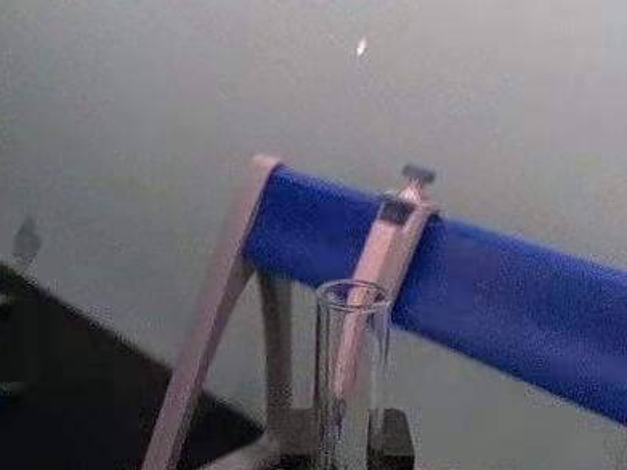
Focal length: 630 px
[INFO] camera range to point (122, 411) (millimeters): 596
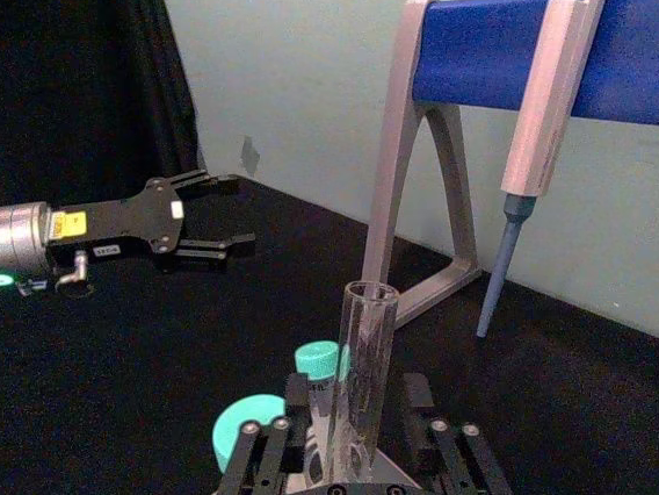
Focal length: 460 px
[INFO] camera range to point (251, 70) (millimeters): 733
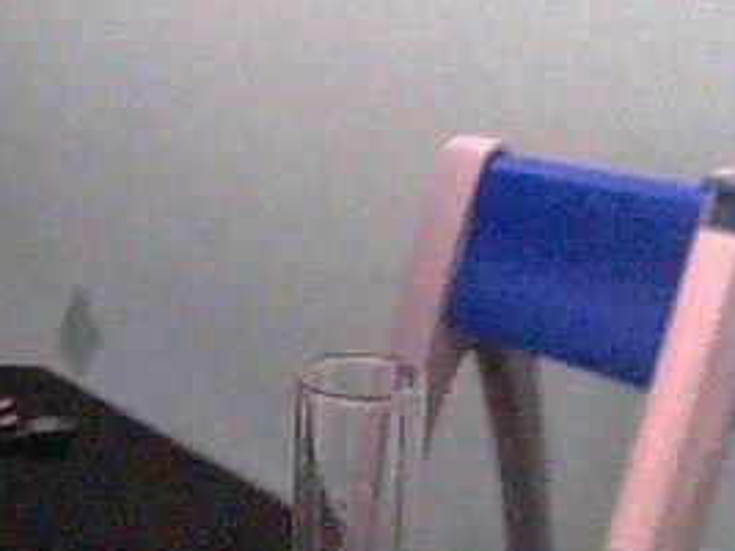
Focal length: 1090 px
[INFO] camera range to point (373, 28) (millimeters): 600
